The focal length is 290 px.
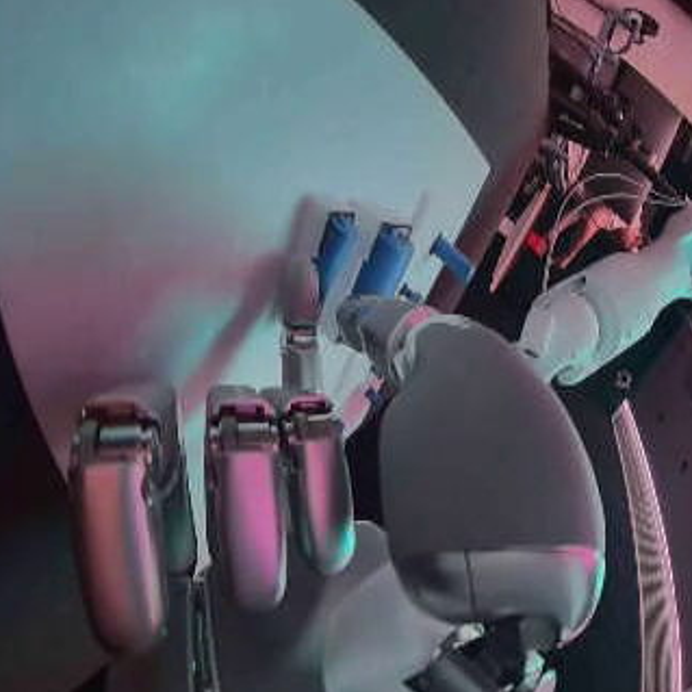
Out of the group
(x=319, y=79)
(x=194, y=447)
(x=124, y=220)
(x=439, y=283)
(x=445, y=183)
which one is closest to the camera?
(x=124, y=220)

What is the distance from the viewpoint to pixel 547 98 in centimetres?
35.1

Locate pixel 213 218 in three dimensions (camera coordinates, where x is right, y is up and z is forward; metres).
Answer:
(-0.046, 0.036, 0.093)

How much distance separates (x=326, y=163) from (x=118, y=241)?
86 mm

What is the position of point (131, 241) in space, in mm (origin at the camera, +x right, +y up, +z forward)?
(-65, 26, 73)

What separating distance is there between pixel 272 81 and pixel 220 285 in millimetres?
65

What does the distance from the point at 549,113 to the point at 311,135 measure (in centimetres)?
59.5

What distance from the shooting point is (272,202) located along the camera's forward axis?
109mm

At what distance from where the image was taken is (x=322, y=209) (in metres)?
0.13

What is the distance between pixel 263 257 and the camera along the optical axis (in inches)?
4.78

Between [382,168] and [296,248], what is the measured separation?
0.207 feet

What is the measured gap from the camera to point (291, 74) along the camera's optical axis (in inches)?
3.28

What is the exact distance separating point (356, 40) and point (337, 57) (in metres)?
0.01

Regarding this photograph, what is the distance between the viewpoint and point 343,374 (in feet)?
0.91

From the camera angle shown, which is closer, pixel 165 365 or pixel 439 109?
pixel 165 365

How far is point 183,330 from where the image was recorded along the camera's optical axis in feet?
0.35

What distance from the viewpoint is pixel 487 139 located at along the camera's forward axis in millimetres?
246

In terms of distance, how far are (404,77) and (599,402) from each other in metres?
3.20

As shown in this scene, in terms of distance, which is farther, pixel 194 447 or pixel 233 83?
pixel 194 447

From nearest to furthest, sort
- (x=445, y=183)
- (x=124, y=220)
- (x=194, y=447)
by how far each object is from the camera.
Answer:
1. (x=124, y=220)
2. (x=194, y=447)
3. (x=445, y=183)

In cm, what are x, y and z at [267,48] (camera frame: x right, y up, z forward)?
(-2.5, 7.5, 7.2)

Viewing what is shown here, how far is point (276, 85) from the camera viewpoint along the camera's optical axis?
0.08 meters

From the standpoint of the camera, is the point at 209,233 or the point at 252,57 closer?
the point at 252,57
